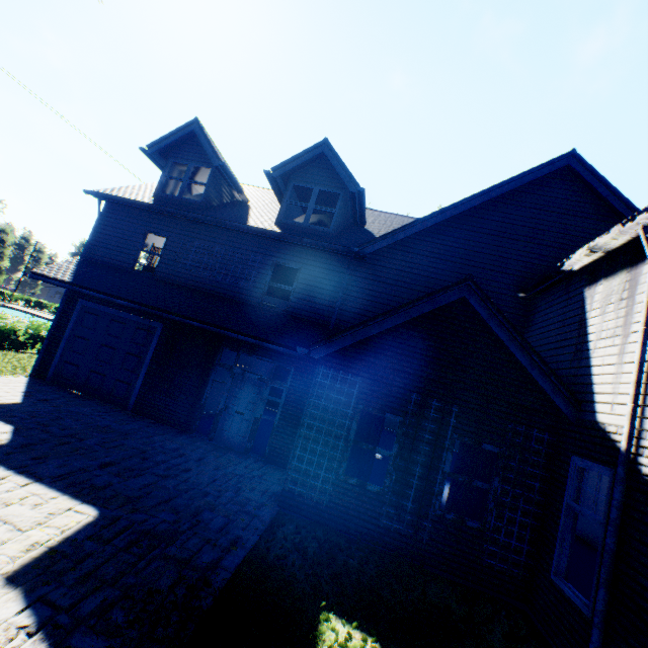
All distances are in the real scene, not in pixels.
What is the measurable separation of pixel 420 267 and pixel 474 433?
5.23m

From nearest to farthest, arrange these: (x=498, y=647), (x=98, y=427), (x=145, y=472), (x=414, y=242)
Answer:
(x=498, y=647), (x=145, y=472), (x=98, y=427), (x=414, y=242)

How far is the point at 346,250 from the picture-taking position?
10.0 meters

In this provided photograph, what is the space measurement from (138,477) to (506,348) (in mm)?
7957

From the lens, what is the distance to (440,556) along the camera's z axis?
6.34 metres

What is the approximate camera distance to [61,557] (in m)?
4.00

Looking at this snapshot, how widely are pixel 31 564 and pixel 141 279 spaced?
8846mm

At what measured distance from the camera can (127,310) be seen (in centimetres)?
1120

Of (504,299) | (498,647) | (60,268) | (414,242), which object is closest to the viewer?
(498,647)

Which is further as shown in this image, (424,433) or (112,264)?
(112,264)

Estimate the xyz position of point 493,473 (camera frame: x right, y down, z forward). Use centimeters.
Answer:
(339, 299, 648)

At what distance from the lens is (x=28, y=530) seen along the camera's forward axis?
427 cm

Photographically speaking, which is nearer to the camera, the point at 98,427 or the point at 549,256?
the point at 98,427

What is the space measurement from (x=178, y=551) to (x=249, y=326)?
575cm

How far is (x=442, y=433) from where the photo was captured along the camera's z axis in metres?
6.75

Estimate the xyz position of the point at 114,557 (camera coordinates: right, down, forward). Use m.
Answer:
(-2.72, 3.04, 4.22)

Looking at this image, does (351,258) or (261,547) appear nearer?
(261,547)

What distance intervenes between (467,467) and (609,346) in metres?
3.50

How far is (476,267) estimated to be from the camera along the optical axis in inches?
385

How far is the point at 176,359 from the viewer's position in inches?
416

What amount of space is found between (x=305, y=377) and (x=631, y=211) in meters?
10.4

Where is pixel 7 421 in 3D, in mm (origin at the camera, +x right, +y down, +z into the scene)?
(-6924, 2138, 7090)

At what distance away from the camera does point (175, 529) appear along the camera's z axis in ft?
16.7
